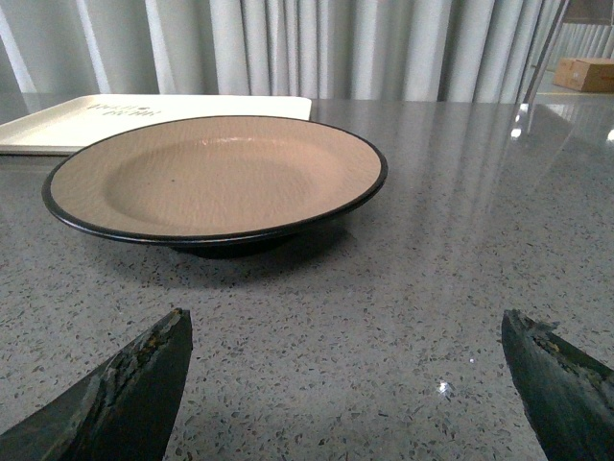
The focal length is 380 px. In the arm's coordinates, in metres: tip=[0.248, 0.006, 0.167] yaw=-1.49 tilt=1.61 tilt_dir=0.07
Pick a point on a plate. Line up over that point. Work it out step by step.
Plate: pixel (205, 181)
Going straight down, the gripper lands: below the image
Offset right in the image ~ -0.091 m
Offset up in the image ~ 0.215 m
Image right, in the arm's axes = (cos(yaw), sin(yaw)) = (cos(-1.49), sin(-1.49)) = (0.081, -0.997)
Image up, in the arm's axes = (-sin(yaw), cos(yaw)) = (0.997, 0.081)
Move = offset right * image right + offset up * image up = -0.091 * (0.081, -0.997) + 0.215 * (0.997, 0.081) = (0.207, 0.108) m
Goal = tip + move = (0.248, 0.006) + (0.207, 0.108) = (0.455, 0.114) m
Length of the move = sqrt(0.207**2 + 0.108**2) = 0.233 m
Lined up before moving (within 0.02 m)? 0.233 >= 0.02, so no
